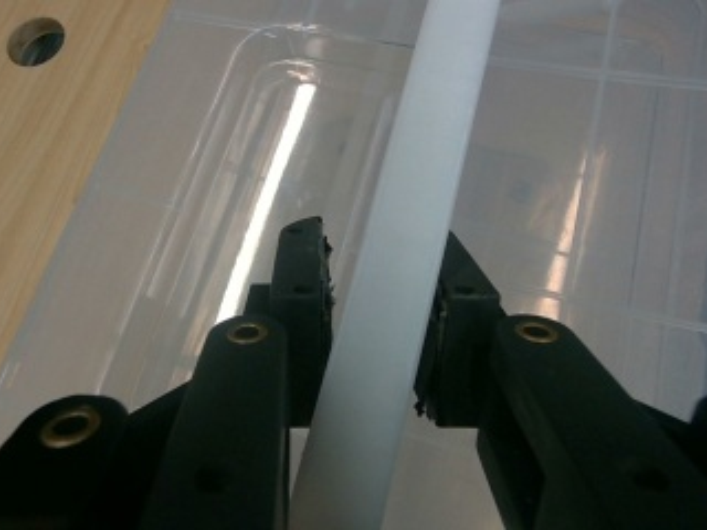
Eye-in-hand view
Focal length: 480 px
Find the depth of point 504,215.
0.317 m.

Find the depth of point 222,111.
0.348 m.

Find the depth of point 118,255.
0.318 m.

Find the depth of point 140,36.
0.373 m.

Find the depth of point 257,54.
0.362 m.

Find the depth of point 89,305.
0.309 m.

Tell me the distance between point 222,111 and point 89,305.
0.166 m.

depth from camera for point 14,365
0.299 m.

